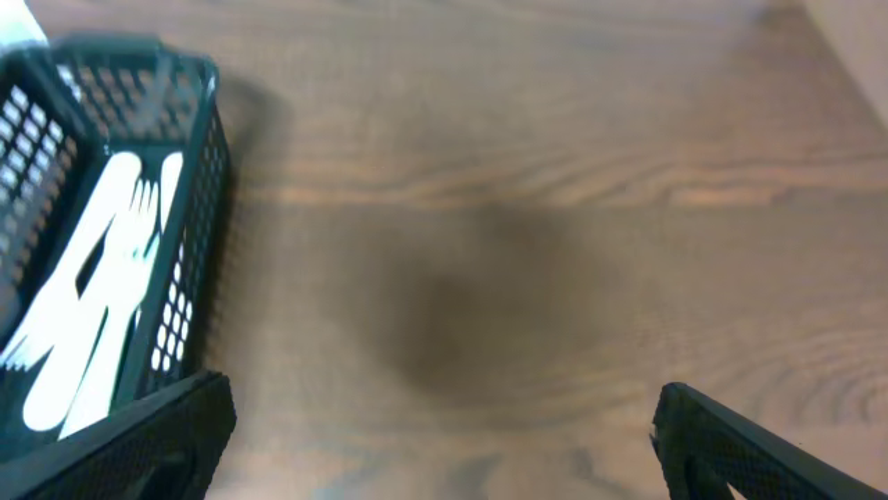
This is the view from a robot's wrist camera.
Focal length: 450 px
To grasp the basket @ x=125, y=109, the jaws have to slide left.
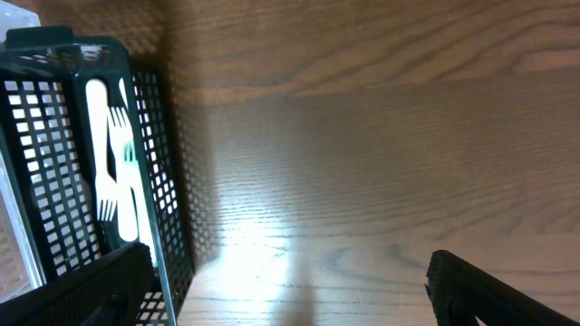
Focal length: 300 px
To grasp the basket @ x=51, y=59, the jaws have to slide left.
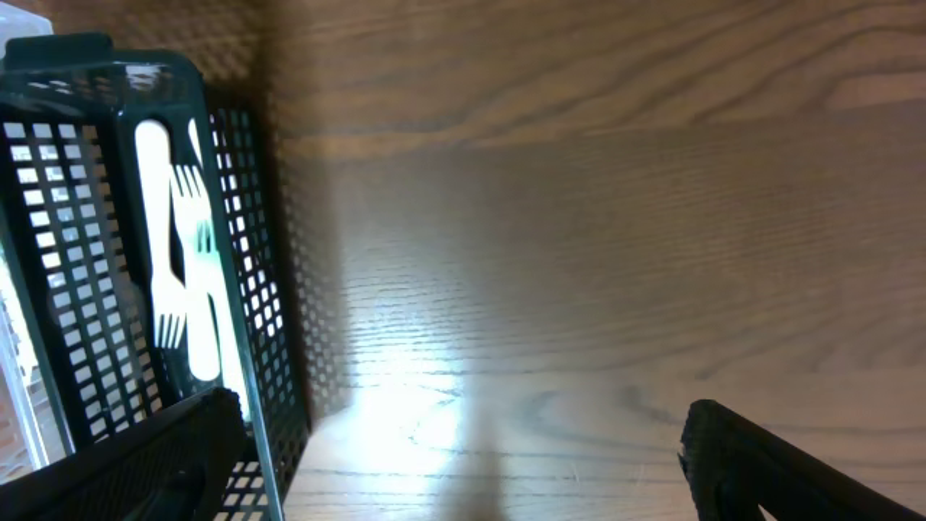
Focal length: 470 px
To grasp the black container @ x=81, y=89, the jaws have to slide left.
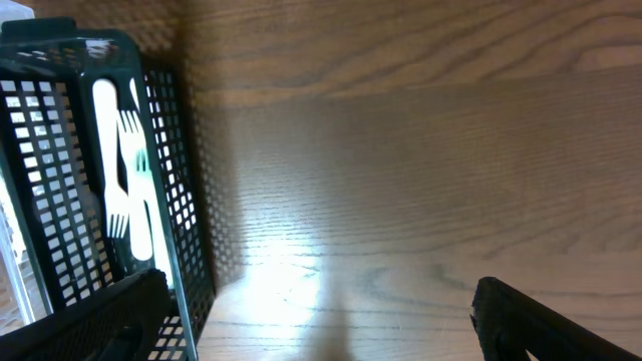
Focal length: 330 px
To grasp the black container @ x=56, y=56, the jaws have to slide left.
